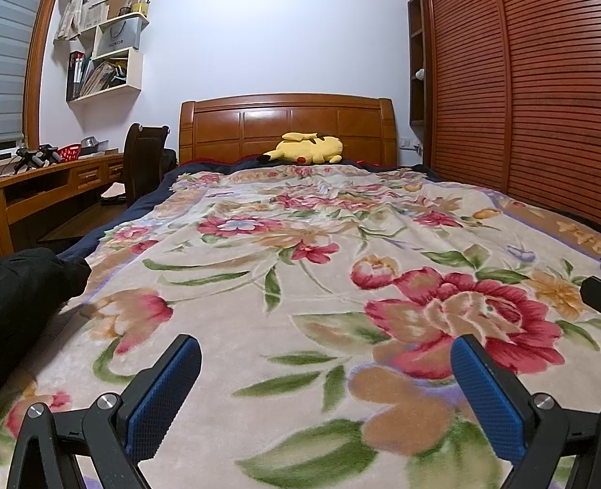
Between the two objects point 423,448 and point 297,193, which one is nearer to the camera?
point 423,448

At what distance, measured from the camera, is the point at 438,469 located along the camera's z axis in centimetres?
14.8

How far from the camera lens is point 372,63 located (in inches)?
70.88

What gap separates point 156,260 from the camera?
0.521 metres

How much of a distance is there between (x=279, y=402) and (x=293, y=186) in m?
1.086

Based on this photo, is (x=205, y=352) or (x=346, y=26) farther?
(x=346, y=26)

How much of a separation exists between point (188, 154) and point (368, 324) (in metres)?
1.766

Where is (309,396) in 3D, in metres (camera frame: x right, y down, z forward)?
(0.006, 0.128, 0.232)

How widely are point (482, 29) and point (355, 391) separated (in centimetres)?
155.8

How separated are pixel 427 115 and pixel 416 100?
35.2cm

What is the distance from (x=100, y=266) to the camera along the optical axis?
1.648ft

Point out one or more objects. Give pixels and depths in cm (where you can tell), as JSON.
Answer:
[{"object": "slatted wooden wardrobe", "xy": [541, 89], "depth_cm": 74.0}, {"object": "floral blanket", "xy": [313, 230], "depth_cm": 68.3}, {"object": "wooden headboard", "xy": [287, 123], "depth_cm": 179.8}, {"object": "wooden desk", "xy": [8, 191]}]

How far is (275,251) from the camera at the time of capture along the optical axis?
559 millimetres

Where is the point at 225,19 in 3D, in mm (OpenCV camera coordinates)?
(-556, -1544, 1609)

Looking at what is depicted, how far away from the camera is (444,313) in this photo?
0.349 m

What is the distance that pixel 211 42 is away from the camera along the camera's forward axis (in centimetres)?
165.4

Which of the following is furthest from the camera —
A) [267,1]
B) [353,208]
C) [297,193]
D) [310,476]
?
[267,1]

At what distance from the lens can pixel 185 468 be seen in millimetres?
158
